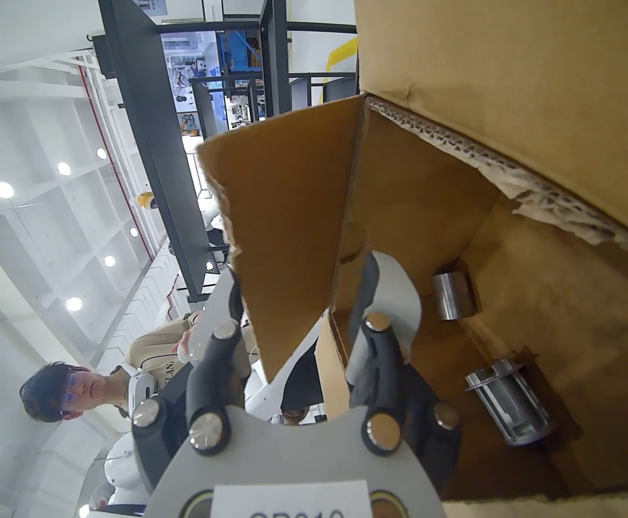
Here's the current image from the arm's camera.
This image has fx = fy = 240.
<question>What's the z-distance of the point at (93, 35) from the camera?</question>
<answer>around 2.63 meters</answer>
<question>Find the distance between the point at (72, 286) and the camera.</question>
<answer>around 3.78 meters</answer>
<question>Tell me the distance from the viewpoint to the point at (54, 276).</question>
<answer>around 3.51 meters</answer>
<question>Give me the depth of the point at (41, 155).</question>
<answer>around 3.42 meters</answer>
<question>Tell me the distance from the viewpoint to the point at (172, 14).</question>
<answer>around 2.61 meters</answer>
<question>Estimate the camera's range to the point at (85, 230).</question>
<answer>around 4.15 meters</answer>
